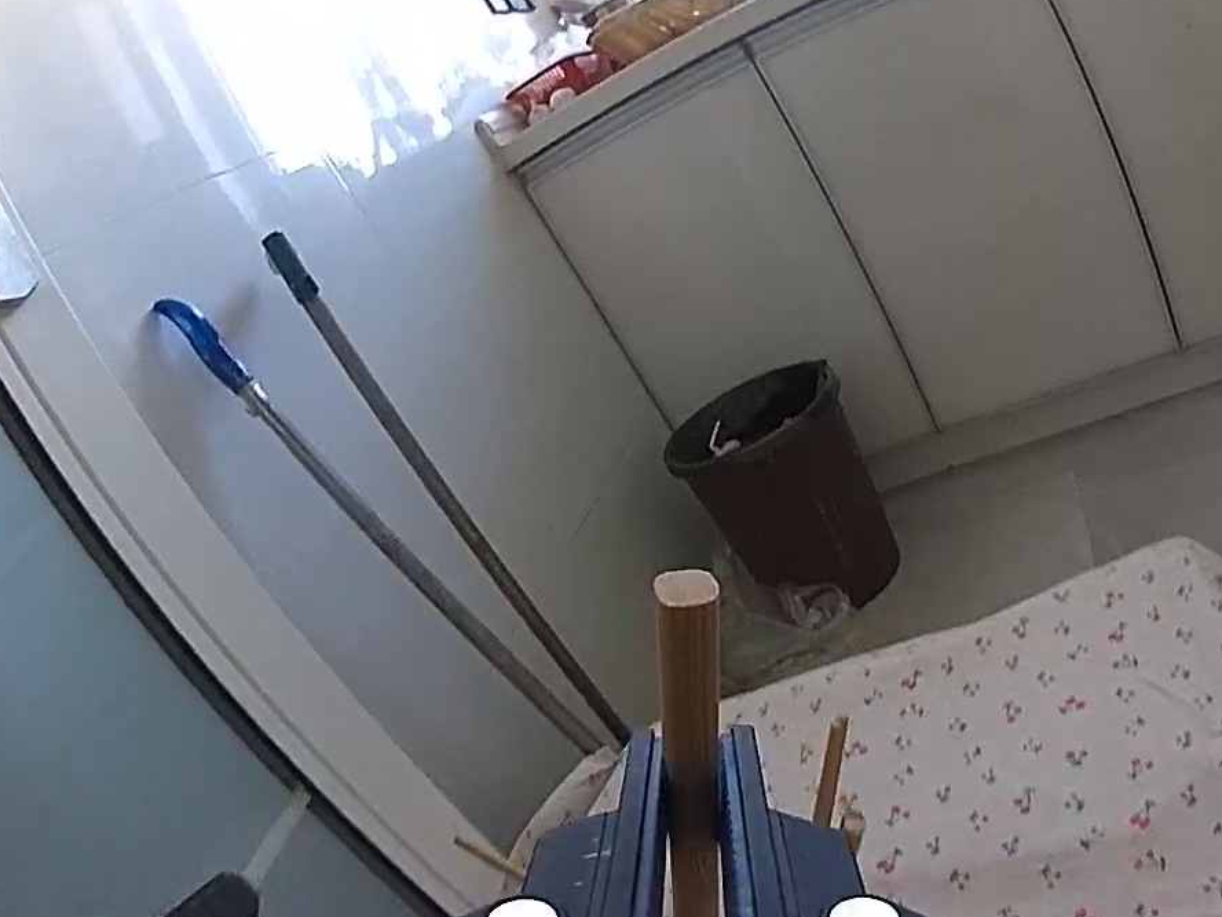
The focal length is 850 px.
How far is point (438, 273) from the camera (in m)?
1.00
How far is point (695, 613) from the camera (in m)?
0.10
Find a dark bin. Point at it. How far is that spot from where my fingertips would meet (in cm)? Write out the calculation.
Where the fingertips would meet: at (702, 782), depth ~ 12.9 cm
Dark bin: at (790, 499), depth ~ 108.5 cm
Ahead = object depth - fingertip depth = 108.5 - 12.9 = 95.6 cm
Right of the fingertips ~ 12.0 cm
Down from the fingertips ~ -9.9 cm
Total distance = sqrt(ahead**2 + right**2 + down**2) = sqrt(95.6**2 + 12.0**2 + (-9.9)**2) = 96.9 cm
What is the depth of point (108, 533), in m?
0.44
